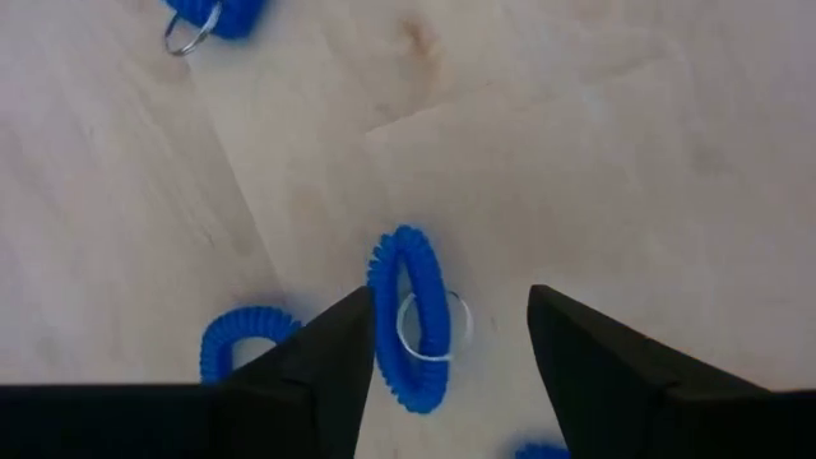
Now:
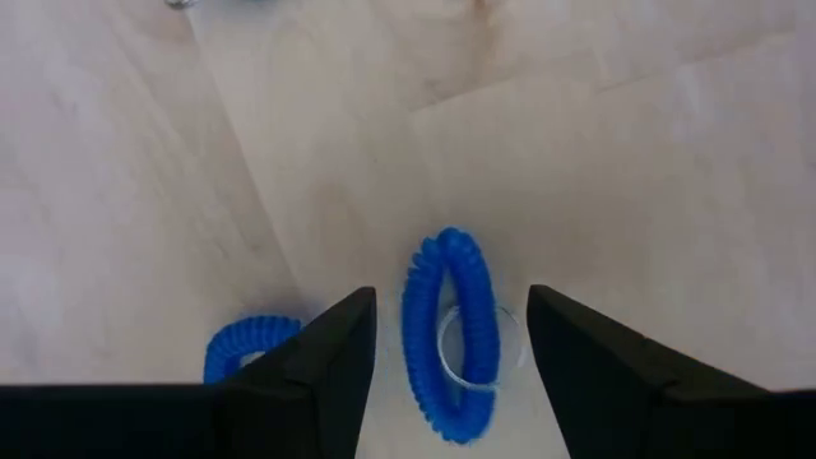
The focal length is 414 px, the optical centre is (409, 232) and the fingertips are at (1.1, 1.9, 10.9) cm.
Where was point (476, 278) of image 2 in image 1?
[427, 267]
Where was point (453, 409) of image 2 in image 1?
[415, 383]
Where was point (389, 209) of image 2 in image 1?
[352, 210]
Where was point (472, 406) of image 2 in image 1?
[430, 378]
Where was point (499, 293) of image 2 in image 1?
[448, 279]
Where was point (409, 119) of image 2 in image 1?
[365, 137]
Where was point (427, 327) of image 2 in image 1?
[389, 310]
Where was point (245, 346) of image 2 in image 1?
[235, 333]
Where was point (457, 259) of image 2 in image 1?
[410, 251]
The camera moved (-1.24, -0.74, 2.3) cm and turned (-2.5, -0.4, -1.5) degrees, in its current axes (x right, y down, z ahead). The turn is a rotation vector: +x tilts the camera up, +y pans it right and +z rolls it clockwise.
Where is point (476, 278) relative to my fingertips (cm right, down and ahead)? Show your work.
Same point in image 1: (427, 267)
Lens distortion: small
Corrected for the turn = (427, 267) rotated by (2.5, 0.4, 1.5) degrees = (429, 249)
Disparity in x = 429 - 476 = -47 px
Pixels from centre = 429 - 409 = 20 px
Depth = (focal length × move right - pixels from centre × move ahead) / disparity = (414 × (-1.24) - 20 × 2.3) / (-47) = (-513.36 - 46) / (-47) = -559.36 / (-47) = 11.9 cm
Right of the camera = (x - centre x) × depth / focal length = (476 - 409) × 11.9 / 414 = 1.9 cm
Down from the camera = (y - centre y) × depth / focal length = (278 - 232) × 11.9 / 414 = 1.3 cm
From the fingertips = (right, down, depth) - fingertips = (1.9, 1.3, 11.9) - (1.1, 1.9, 10.9) = (0.8, -0.6, 1.0) cm
Would closing now pinch that exact spot? maybe
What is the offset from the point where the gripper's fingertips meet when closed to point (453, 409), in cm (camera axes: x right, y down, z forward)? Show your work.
Same point in image 1: (415, 383)
Lens distortion: small
Corrected for the turn = (415, 383) rotated by (2.5, 0.4, 1.5) degrees = (414, 363)
Disparity in y = 363 - 409 = -46 px
Pixels from centre = 363 - 232 = 131 px
Depth = (focal length × move down - pixels from centre × move ahead) / disparity = (414 × (-0.74) - 131 × 2.3) / (-46) = (-306.36 - 301.3) / (-46) = -607.66 / (-46) = 13.2 cm
Right of the camera = (x - centre x) × depth / focal length = (453 - 409) × 13.2 / 414 = 1.4 cm
Down from the camera = (y - centre y) × depth / focal length = (409 - 232) × 13.2 / 414 = 5.6 cm
From the fingertips = (right, down, depth) - fingertips = (1.4, 5.6, 13.2) - (1.1, 1.9, 10.9) = (0.3, 3.7, 2.3) cm
Would closing now pinch that exact spot? no
